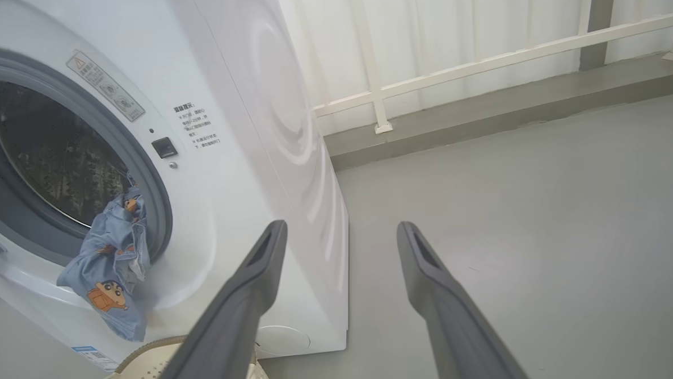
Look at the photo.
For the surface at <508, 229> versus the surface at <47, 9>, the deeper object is the surface at <508, 229>.
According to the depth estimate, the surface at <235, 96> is 0.314 m from the camera.
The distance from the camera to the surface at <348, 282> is 0.662 m.
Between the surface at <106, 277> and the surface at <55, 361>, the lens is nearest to the surface at <106, 277>.
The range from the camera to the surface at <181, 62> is 0.260 m.
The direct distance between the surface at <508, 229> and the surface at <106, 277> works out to 0.820 m.
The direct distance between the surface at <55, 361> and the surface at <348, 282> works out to 0.840 m.
